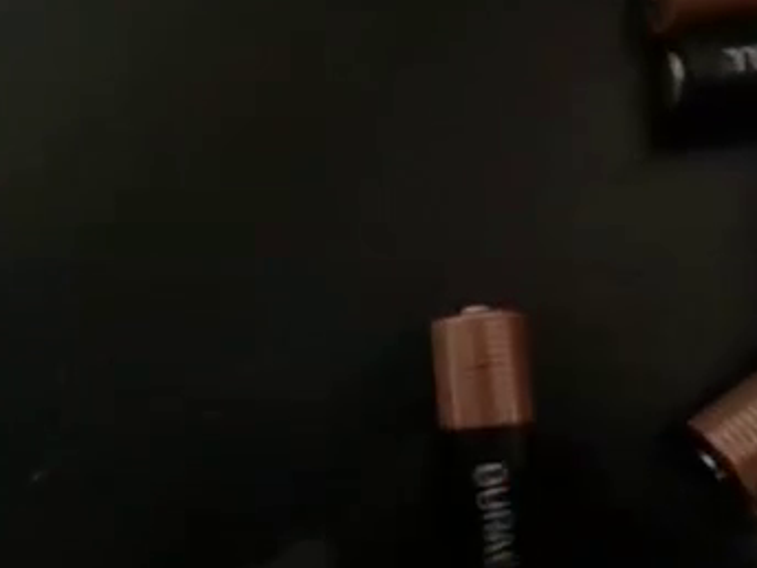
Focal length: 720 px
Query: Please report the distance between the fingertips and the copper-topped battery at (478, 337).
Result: It's 0.9 inches.
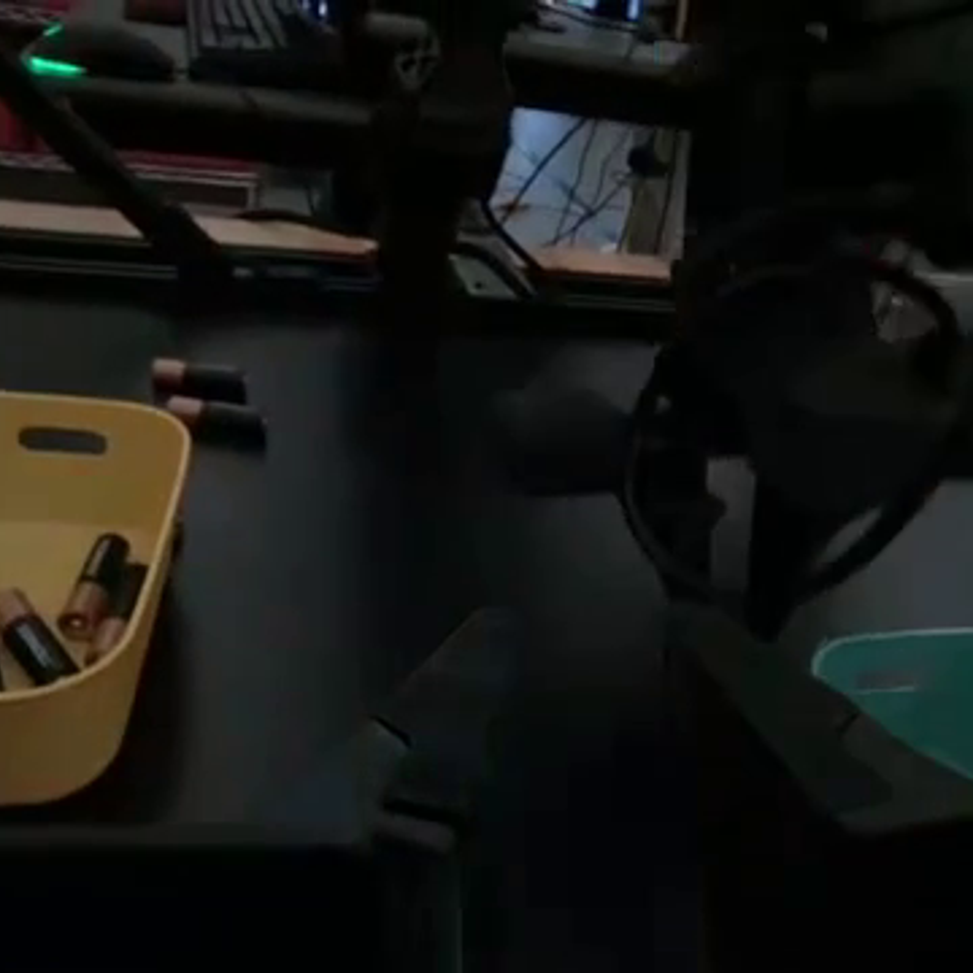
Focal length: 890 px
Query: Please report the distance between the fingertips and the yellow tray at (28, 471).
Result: It's 12.3 inches.
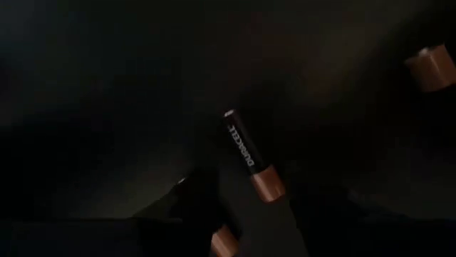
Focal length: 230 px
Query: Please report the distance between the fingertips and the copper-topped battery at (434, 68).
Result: It's 3.7 inches.
